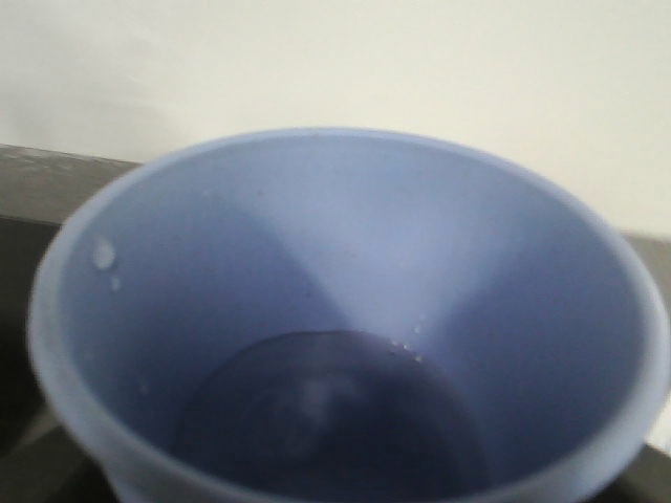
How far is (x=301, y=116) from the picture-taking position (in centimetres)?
39.9

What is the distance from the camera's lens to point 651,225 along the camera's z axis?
421mm

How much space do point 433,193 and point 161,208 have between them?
0.180ft

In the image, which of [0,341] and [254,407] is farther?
[0,341]

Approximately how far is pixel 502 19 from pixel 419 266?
29.4 centimetres

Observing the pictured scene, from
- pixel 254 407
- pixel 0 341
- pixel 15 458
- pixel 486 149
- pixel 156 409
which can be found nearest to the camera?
pixel 15 458

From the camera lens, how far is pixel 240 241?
0.355 ft

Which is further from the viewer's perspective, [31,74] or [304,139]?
[31,74]

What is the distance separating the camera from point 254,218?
0.108 meters

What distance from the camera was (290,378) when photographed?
4.92 inches

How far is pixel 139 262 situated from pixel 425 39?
0.321 meters

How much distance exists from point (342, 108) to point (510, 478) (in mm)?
354

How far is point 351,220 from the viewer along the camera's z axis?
0.116 m

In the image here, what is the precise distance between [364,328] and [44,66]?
390 mm

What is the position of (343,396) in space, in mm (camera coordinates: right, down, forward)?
(1, 39, 129)

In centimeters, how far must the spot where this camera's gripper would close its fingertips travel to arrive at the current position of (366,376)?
1.5

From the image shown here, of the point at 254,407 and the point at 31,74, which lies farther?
the point at 31,74

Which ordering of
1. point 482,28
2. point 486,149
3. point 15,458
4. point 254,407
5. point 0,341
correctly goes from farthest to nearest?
point 486,149 > point 482,28 > point 0,341 > point 254,407 > point 15,458

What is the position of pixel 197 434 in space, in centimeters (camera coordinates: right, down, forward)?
(-2.1, 2.9, 7.7)

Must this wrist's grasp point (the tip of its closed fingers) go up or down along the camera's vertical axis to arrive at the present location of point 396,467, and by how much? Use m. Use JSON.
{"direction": "down", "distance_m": 0.020}

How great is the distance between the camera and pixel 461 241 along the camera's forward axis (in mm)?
108

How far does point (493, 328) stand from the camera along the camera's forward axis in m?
0.102

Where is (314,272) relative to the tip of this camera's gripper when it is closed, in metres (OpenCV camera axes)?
(-0.007, -0.024, 0.004)

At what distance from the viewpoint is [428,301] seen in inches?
4.66

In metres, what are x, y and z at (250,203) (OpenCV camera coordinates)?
(-0.019, -0.008, 0.106)

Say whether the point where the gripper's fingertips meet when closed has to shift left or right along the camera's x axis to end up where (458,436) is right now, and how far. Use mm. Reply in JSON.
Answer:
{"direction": "right", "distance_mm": 19}
